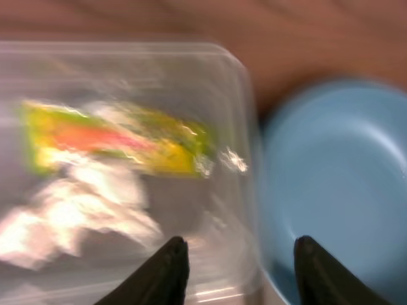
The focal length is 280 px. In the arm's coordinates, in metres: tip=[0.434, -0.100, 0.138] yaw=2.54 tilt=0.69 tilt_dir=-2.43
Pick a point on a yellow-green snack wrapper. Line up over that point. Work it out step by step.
Yellow-green snack wrapper: at (118, 138)
Going straight down, the gripper lands at: (203, 226)
Gap right in the image ≈ -0.068 m
Gap up in the image ≈ 0.066 m
Image right, in the arm's axes = (cos(yaw), sin(yaw)) = (cos(2.54), sin(2.54)) = (-0.824, 0.566)
Image up, in the arm's axes = (-sin(yaw), cos(yaw)) = (-0.566, -0.824)
Move = gap right × image right + gap up × image up = -0.068 × (-0.824, 0.566) + 0.066 × (-0.566, -0.824) = (0.019, -0.093) m
Target = tip + move = (0.434, -0.100) + (0.019, -0.093) = (0.453, -0.193) m
Length of the move = √(0.019² + (-0.093)²) = 0.095 m
Already lined up (within 0.02 m)? 0.095 ≥ 0.02, so no
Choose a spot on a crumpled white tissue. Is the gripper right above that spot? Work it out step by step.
Crumpled white tissue: at (76, 211)
Going straight down, the gripper lands at: (203, 226)
Gap right in the image ≈ -0.094 m
Gap up in the image ≈ 0.012 m
Image right, in the arm's axes = (cos(yaw), sin(yaw)) = (cos(2.54), sin(2.54)) = (-0.824, 0.566)
Image up, in the arm's axes = (-sin(yaw), cos(yaw)) = (-0.566, -0.824)
Move = gap right × image right + gap up × image up = -0.094 × (-0.824, 0.566) + 0.012 × (-0.566, -0.824) = (0.071, -0.063) m
Target = tip + move = (0.434, -0.100) + (0.071, -0.063) = (0.505, -0.163) m
Length of the move = √(0.071² + (-0.063)²) = 0.095 m
Lined up (within 0.02 m)? 0.095 ≥ 0.02, so no
